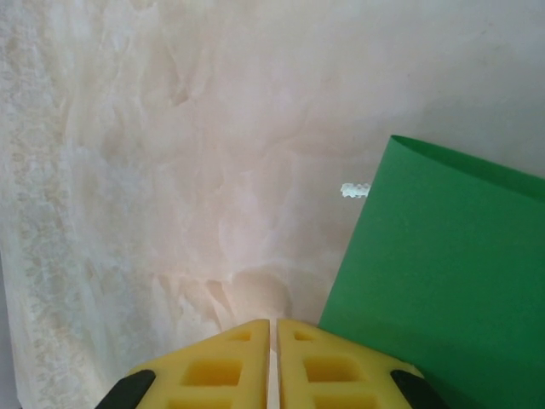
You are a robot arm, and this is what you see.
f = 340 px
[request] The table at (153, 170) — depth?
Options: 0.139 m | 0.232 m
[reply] 0.139 m
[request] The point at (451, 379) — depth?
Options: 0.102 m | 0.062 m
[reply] 0.062 m
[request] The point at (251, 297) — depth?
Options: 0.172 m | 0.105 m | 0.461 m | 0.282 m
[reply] 0.105 m
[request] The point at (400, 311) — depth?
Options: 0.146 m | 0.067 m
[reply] 0.067 m
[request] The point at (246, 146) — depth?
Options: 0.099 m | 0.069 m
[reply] 0.099 m
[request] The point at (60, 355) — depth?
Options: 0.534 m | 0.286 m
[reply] 0.286 m
